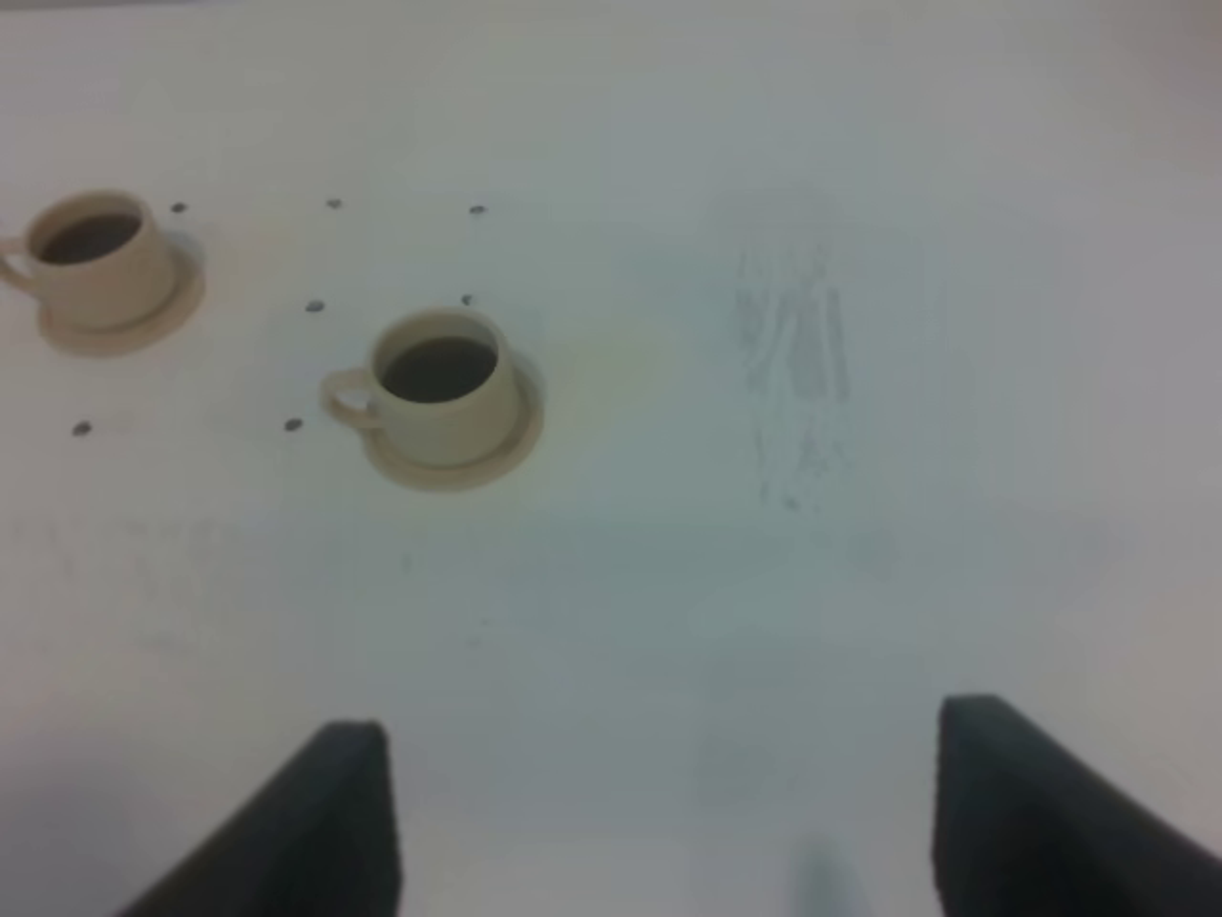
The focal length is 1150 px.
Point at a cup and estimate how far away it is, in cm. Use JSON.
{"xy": [96, 249], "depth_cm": 51.7}
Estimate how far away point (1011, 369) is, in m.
0.47
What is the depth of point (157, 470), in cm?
46.9
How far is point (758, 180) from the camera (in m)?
0.57
